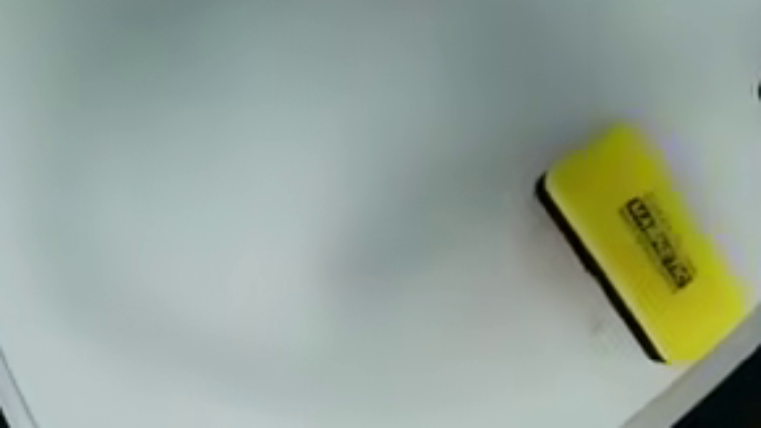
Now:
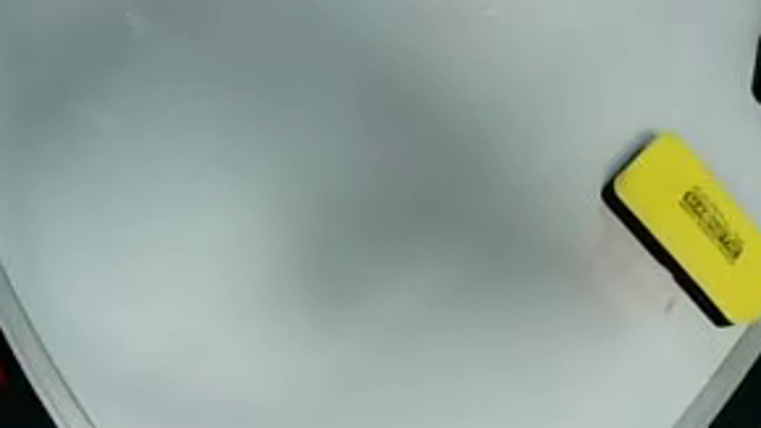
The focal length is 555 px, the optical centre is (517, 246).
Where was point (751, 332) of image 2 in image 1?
[695, 372]
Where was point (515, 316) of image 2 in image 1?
[408, 309]
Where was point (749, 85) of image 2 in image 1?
[757, 84]
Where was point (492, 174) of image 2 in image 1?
[413, 148]
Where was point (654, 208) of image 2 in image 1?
[590, 213]
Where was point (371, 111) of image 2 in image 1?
[297, 67]
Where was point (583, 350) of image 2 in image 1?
[481, 360]
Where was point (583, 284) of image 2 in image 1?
[496, 286]
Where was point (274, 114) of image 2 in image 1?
[201, 62]
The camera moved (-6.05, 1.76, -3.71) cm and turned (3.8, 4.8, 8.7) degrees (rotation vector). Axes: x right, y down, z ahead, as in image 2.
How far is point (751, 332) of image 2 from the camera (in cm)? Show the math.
Same point in image 1: (695, 372)
Lens distortion: too large to triangulate
Depth by eye ≈ 31.0 cm
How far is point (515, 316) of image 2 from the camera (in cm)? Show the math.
Same point in image 1: (408, 309)
Lens distortion: small
Without the rotation = (408, 309) rotated by (-3.8, -4.8, -8.7) degrees = (372, 368)
Disparity in x = 372 - 515 = -143 px
Pixels from centre = 372 - 517 = -145 px
Depth = (focal length · move right - pixels from centre · move ahead) / disparity = (555 · (-6.05) - (-145) · (-3.71)) / (-143) = (-3357.75 - 537.95) / (-143) = -3895.7 / (-143) = 27.2 cm
